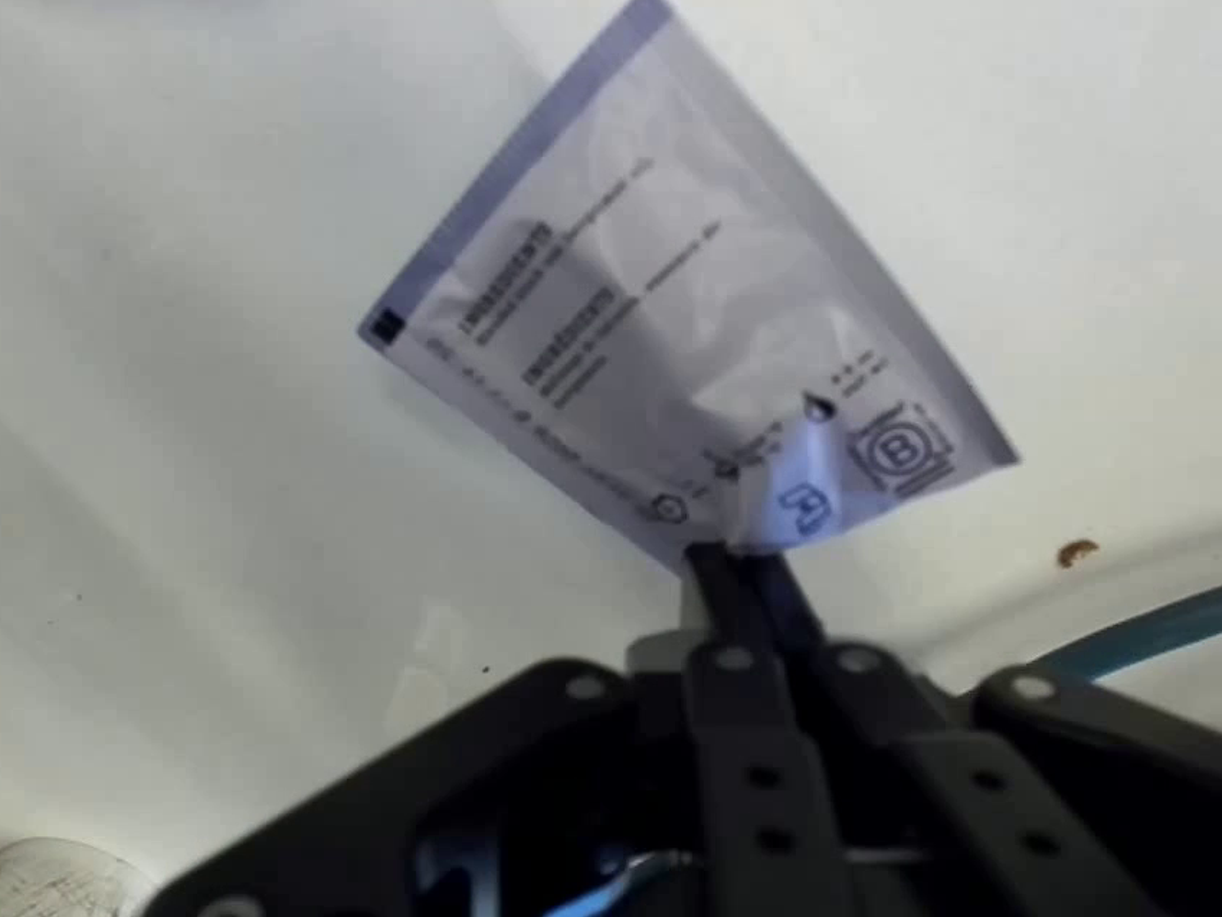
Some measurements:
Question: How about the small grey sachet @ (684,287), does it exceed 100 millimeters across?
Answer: No

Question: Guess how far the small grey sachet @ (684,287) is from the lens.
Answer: Depth: 5.7 inches.

